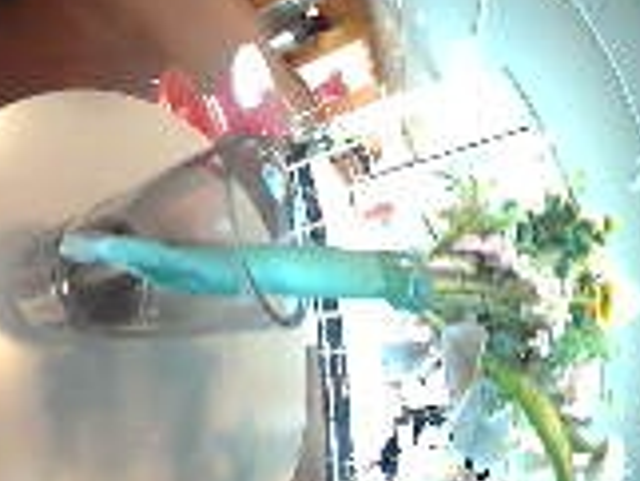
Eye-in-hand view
1. What's the camera depth reading for the point at (x=300, y=443)? Give it in m. Tell me briefly.
Maybe 0.67 m.
2. Of the point at (x=268, y=363) and the point at (x=137, y=33), which has the smaller depth? Tell me briefly.
Looks like the point at (x=268, y=363).
3. I need to know which is nearer the camera, the point at (x=188, y=89) or the point at (x=320, y=475). Tell me briefly.
It looks like the point at (x=188, y=89) is nearer.
4. Camera-to-point at (x=427, y=85) range? Give it in m. Tell me briefly.
Its depth is about 5.64 m.
